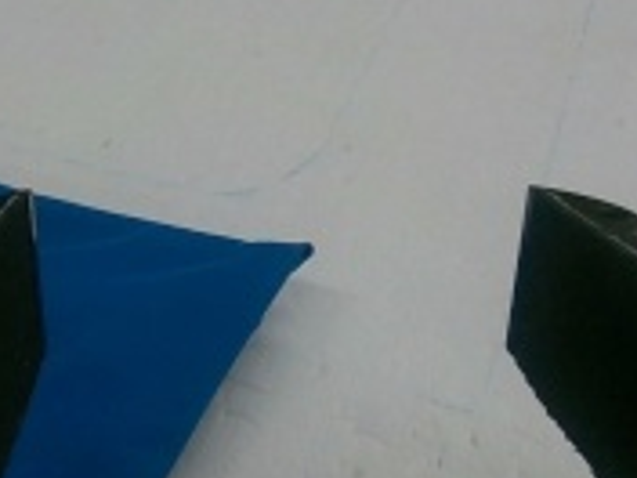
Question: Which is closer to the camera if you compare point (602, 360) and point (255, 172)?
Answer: point (602, 360)

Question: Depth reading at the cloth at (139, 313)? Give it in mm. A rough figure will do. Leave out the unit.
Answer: 220

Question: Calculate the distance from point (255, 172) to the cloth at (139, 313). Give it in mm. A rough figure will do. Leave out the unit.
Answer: 71

